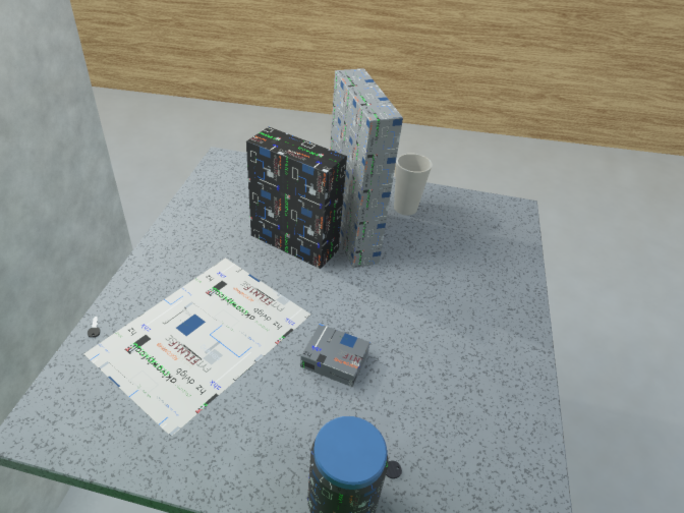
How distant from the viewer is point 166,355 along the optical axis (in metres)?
0.82

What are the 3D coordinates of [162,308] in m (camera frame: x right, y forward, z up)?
(-0.303, 0.885, -0.088)

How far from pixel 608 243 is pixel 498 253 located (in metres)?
1.70

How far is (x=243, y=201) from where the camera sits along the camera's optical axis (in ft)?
3.69

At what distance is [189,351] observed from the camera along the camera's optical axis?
0.82 meters

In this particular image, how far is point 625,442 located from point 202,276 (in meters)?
1.50

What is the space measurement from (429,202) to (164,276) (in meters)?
0.57

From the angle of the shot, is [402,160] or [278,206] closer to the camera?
[278,206]

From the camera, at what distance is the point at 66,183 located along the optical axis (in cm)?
121.7

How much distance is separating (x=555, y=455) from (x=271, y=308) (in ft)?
1.56

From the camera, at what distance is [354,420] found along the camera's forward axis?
0.61 m

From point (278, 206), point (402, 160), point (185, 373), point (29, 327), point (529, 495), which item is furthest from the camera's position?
point (29, 327)

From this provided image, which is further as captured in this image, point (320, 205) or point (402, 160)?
point (402, 160)

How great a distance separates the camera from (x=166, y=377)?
78.8 cm

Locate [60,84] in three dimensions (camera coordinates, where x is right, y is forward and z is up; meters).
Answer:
(-0.614, 1.133, 0.374)

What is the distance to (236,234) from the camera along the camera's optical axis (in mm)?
1041

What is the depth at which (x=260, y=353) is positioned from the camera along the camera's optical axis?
83.3 cm
